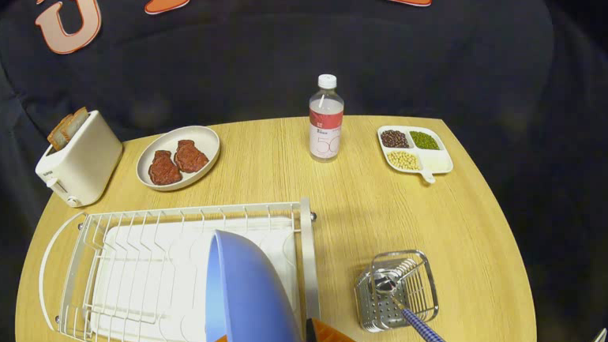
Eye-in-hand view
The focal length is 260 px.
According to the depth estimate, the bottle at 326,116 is 41 cm from the camera.
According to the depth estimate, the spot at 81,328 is 23 cm from the camera.
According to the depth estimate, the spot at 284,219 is 38 cm from the camera.
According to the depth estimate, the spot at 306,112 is 64 cm from the camera.
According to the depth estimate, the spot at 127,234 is 35 cm from the camera.
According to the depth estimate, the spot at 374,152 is 51 cm from the camera.
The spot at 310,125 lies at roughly 45 cm from the camera.
